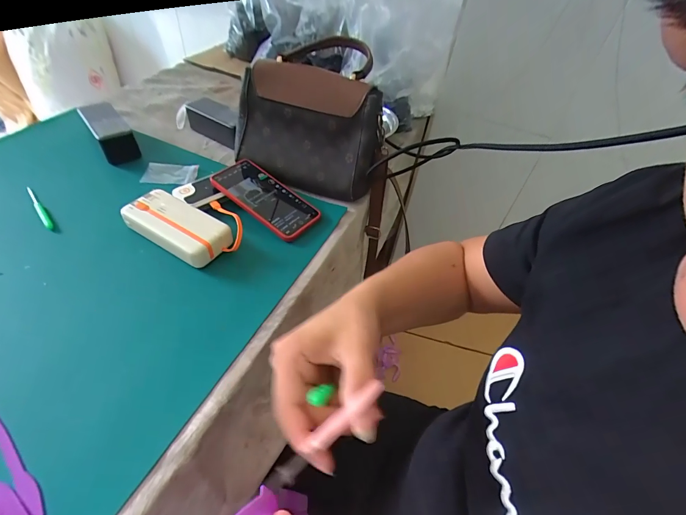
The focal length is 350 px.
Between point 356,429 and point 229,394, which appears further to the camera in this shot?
point 229,394

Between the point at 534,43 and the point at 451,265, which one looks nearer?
the point at 451,265

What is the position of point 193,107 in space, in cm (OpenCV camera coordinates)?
(-26.5, -26.6, 61.5)

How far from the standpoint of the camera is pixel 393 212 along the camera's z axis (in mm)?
991

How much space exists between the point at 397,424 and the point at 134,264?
418 mm

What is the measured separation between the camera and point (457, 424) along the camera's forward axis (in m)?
0.358

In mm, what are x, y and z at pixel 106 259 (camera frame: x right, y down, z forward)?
(-311, 2, 457)

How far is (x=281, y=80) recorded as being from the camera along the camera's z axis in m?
0.543

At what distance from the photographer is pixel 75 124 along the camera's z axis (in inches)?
22.88

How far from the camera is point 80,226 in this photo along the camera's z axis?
480 millimetres

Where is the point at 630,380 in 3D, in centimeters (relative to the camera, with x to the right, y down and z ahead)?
(16.3, 7.0, 19.7)

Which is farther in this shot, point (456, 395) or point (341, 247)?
point (456, 395)

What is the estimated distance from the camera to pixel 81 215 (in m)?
0.492

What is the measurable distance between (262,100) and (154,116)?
301 millimetres

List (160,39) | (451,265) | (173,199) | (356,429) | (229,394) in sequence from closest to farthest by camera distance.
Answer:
(356,429) → (229,394) → (451,265) → (173,199) → (160,39)

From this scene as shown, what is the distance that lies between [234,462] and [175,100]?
0.678 meters

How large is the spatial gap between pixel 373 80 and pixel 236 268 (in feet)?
1.587

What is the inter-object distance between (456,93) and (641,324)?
803mm

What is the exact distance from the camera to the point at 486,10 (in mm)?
792

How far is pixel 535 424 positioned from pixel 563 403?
0.023 m

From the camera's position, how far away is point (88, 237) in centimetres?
47.3

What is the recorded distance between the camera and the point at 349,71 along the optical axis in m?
0.825

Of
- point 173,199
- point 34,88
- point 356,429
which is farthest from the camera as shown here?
point 34,88
